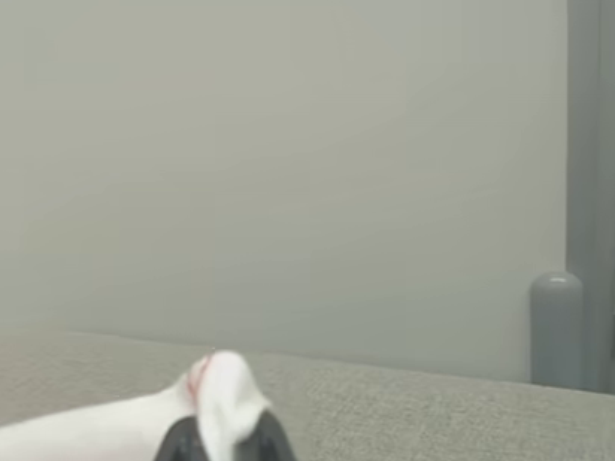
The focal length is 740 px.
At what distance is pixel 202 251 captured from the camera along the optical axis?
0.73 meters

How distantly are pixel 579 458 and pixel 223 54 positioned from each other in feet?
1.39

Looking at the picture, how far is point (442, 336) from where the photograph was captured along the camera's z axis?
2.266ft

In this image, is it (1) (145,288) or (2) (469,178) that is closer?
(2) (469,178)

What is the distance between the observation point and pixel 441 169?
1.957ft

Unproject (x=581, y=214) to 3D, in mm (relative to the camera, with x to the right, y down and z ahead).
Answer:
(202, -10, 585)

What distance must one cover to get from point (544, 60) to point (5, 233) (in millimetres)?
594

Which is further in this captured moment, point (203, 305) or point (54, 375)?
point (203, 305)

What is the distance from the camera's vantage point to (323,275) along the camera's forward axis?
696mm

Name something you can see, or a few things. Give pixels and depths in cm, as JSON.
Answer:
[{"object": "pale wall", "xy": [157, 46], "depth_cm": 62.1}, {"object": "grey upright post", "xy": [611, 75], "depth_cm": 52.4}]

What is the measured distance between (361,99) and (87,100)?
0.26 m

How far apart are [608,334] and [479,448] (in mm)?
378

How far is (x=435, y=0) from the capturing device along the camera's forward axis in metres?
0.53

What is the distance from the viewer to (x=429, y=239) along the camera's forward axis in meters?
0.64

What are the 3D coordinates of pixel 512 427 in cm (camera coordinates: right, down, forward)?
(8.3, 8.1, 30.8)

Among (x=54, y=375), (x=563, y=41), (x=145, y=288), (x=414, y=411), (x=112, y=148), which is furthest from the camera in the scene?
(x=145, y=288)

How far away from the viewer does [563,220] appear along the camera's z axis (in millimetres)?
590

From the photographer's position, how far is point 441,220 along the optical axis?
2.039 feet
